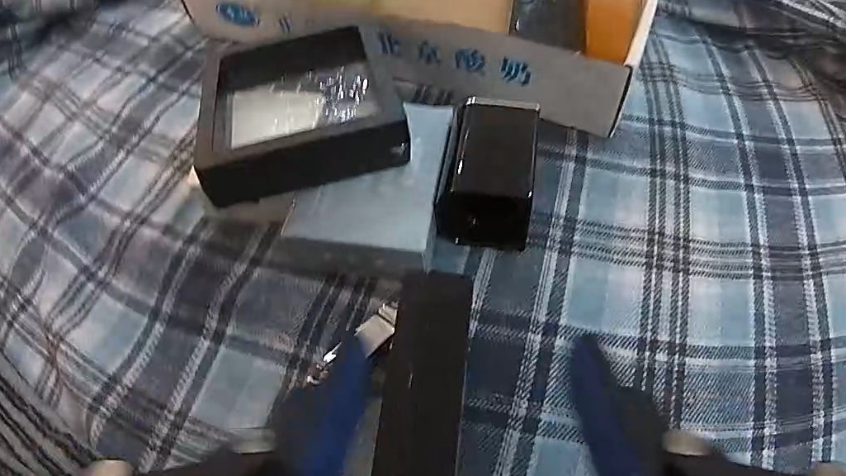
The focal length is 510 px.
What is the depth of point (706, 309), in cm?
15.7
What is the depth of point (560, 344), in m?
0.15
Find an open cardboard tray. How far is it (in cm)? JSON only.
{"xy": [596, 76], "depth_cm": 18.0}
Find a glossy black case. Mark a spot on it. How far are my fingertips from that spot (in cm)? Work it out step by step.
Where the fingertips would meet: at (466, 354), depth ≈ 12.9 cm
Glossy black case: at (489, 171), depth ≈ 15.4 cm
Forward = object depth - fingertip depth = 15.4 - 12.9 = 2.5 cm
Right of the fingertips ≈ 0.7 cm
Down from the fingertips ≈ -4.9 cm
Straight-line distance = √(forward² + right² + down²) = √(2.5² + 0.7² + (-4.9)²) = 5.5 cm
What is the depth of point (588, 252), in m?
0.17
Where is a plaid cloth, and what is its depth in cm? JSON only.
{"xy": [794, 241], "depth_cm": 17.2}
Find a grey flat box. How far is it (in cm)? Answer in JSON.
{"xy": [366, 208], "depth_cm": 15.8}
